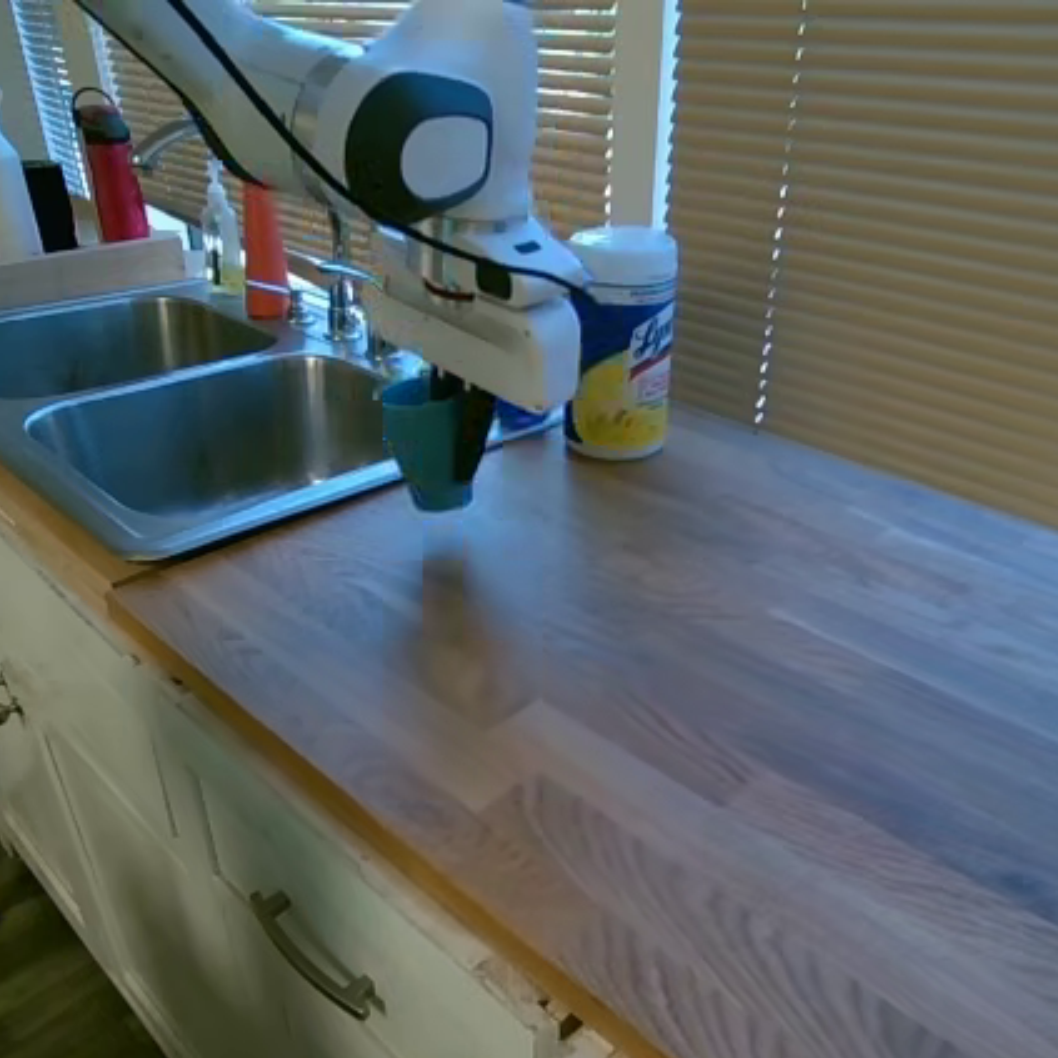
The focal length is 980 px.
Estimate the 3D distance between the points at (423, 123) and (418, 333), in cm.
21.2
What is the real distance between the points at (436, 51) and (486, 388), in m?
0.24
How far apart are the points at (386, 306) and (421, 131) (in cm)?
22.2
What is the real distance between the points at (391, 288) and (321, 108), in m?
0.21
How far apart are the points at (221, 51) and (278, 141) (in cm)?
6.0
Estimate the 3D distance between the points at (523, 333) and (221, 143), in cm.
22.2
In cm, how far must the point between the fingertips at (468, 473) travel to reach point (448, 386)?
7.8
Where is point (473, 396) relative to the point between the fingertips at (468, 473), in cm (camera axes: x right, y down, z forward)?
0.8, -5.1, -6.2
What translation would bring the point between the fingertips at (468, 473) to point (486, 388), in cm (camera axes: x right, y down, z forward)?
1.8, -5.5, -7.0
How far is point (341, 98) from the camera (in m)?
0.54
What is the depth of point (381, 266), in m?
0.75
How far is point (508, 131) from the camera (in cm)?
61.7
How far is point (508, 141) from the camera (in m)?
0.62
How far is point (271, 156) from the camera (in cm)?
59.0
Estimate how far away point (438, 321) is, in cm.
72.9
